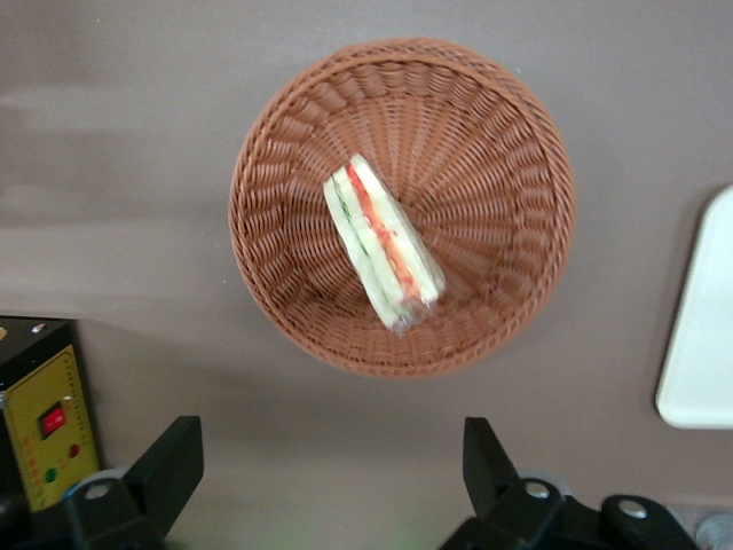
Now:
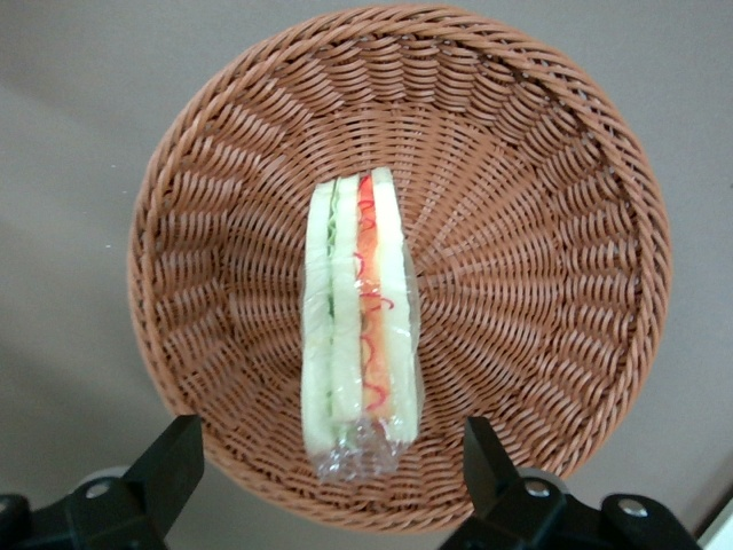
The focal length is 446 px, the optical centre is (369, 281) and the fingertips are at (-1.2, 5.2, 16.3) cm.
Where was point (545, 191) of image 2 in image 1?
[490, 139]
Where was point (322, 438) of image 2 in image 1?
[390, 316]
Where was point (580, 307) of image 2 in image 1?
[526, 211]
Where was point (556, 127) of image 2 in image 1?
[487, 100]
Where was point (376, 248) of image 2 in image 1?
[372, 205]
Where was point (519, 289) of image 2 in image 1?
[485, 207]
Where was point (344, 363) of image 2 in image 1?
[384, 275]
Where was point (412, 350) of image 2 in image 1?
[417, 251]
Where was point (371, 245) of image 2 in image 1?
[369, 205]
